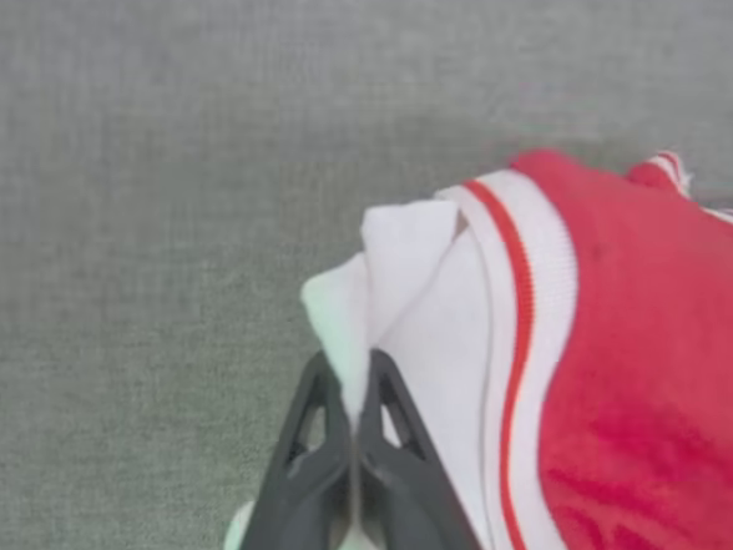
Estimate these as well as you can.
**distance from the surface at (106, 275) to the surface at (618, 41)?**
Best guess: 8.2 inches.

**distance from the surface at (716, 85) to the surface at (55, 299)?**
Best guess: 10.2 inches.

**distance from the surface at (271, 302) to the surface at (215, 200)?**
Best guess: 1.5 inches.

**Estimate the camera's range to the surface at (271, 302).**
That's 7.8 inches.

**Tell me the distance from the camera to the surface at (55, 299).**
Roughly 7.4 inches from the viewpoint.

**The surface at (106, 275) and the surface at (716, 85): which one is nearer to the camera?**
the surface at (106, 275)

